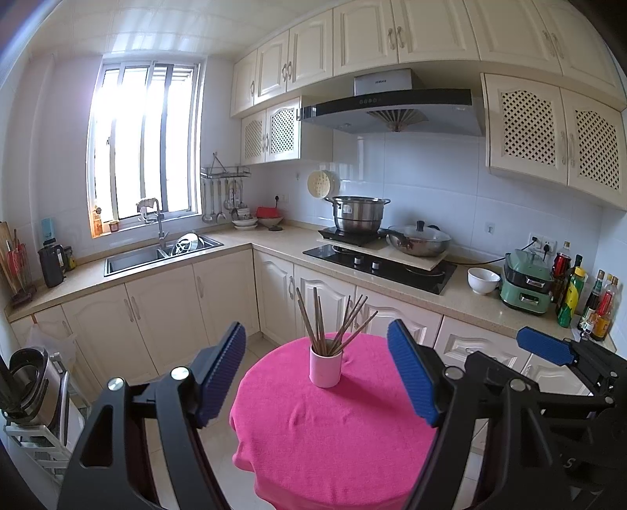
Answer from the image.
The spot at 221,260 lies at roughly one hundred thirty-seven centimetres from the camera.
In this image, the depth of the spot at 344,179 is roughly one hundred fifty-nine centimetres.
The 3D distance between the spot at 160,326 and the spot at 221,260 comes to fifty-five centimetres.
